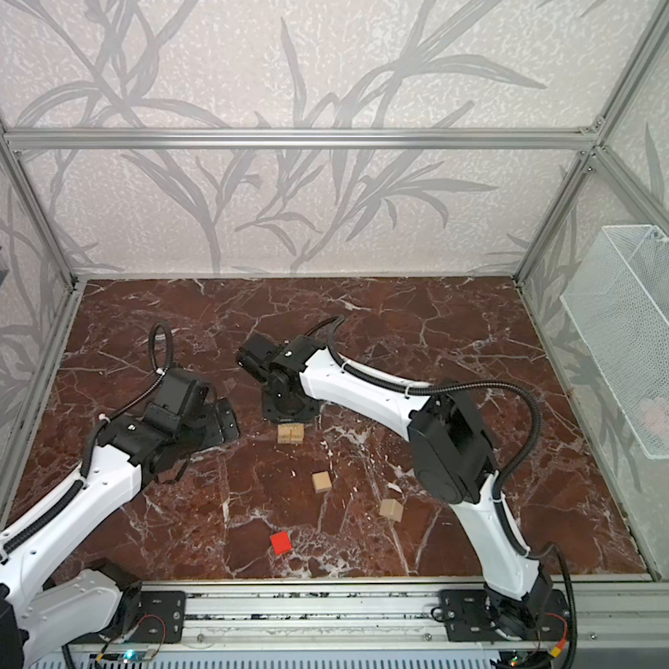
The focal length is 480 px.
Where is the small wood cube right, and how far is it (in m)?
(391, 508), 0.850 m
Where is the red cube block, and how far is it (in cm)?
(281, 543), 81.9 cm
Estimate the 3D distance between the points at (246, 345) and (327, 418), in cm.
31.6
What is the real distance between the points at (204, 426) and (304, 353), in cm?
20.2
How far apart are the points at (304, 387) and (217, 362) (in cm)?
42.9
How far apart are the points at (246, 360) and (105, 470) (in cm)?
30.4
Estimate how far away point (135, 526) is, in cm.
84.8
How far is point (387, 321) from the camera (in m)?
1.152
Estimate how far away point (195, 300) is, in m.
1.197
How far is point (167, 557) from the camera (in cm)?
81.4
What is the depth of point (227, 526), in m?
0.848
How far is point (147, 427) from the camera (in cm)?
60.0
